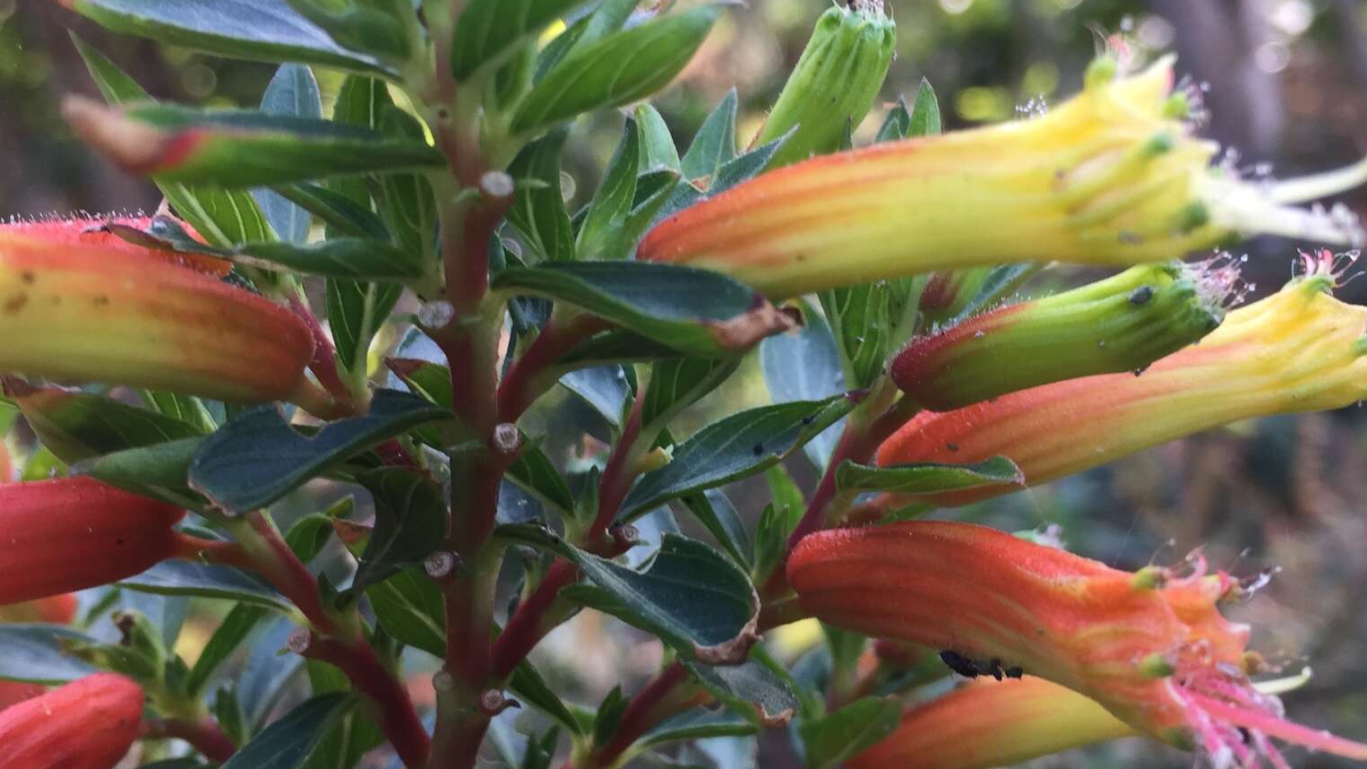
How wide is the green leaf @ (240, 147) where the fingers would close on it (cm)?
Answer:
My estimate is 0.5 cm.
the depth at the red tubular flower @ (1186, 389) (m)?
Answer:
About 0.106 m.
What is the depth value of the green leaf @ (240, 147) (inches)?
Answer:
Somewhere near 3.2 in.
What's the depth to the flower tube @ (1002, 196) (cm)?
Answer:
Depth: 9.2 cm.
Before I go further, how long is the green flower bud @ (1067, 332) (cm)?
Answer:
Maybe 1.8 cm.
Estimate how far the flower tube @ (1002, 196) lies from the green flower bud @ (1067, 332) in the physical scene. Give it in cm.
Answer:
0.9 cm
